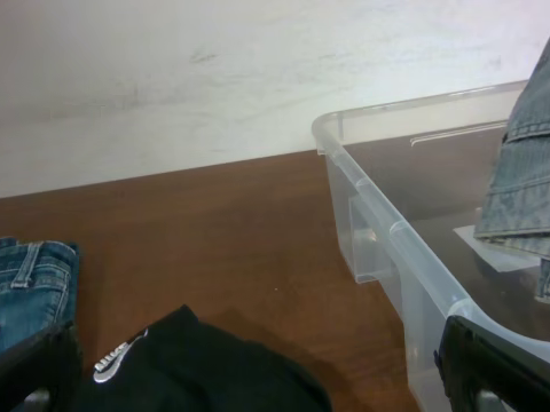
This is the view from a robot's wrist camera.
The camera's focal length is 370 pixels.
Query: distance left right from fingers to the black garment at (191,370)?
A. 4.6 centimeters right
B. 4.6 centimeters left
Result: B. 4.6 centimeters left
Query: Left/right offset of the container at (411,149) with respect to the end effector?
A. 14.4 centimeters right
B. 14.4 centimeters left
Result: A. 14.4 centimeters right
Query: How far is the black garment from where the picture was taken?
A. 13.3 centimeters
B. 4.2 centimeters
C. 7.4 centimeters
D. 23.8 centimeters
Result: D. 23.8 centimeters
